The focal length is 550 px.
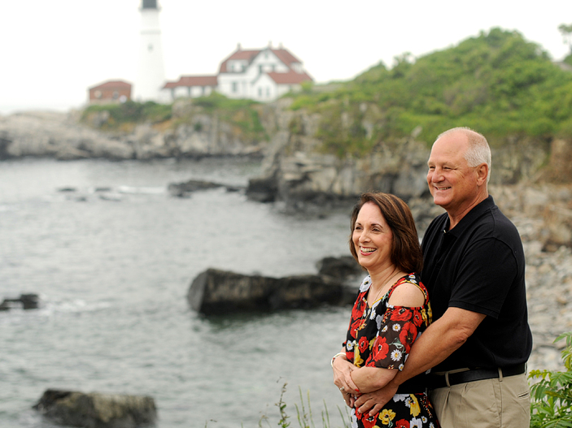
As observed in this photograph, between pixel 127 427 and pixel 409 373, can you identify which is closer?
pixel 409 373

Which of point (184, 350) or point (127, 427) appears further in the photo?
point (184, 350)

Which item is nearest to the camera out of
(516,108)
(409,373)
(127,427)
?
(409,373)

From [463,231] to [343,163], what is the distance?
1571 inches

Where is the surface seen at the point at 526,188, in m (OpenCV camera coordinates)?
(12.35, -1.34, 28.24)

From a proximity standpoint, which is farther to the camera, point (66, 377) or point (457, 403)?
point (66, 377)

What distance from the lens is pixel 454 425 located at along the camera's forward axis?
299cm

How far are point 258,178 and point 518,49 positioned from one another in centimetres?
2297

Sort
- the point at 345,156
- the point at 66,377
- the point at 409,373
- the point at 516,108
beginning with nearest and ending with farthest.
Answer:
1. the point at 409,373
2. the point at 66,377
3. the point at 516,108
4. the point at 345,156

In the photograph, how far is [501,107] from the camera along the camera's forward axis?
122ft

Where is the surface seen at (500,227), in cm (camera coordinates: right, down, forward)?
(112, 7, 287)

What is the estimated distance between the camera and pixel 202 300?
2028cm

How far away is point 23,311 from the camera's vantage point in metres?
22.0

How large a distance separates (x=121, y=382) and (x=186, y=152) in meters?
65.5

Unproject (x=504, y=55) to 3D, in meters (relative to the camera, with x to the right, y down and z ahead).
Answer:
(16.74, -12.14, 41.85)

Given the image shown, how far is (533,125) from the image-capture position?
32.1 metres

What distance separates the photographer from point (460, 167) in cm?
309

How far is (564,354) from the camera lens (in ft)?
13.0

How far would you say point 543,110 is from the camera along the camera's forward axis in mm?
33094

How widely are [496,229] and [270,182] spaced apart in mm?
44569

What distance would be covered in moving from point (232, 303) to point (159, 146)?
62.3 metres

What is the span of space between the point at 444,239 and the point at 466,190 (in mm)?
336

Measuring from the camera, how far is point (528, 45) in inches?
1632
